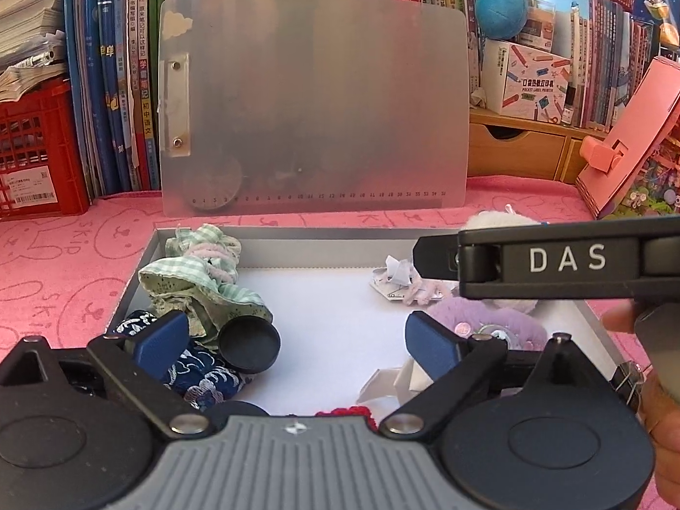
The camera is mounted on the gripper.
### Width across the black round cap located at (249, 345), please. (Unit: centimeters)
3.3 cm

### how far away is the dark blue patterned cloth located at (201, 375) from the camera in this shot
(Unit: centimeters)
15.6 cm

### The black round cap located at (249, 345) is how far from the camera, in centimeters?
18.3 cm

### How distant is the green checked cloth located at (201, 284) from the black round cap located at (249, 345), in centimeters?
4.1 cm

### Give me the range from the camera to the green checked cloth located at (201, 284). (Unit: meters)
0.172 m

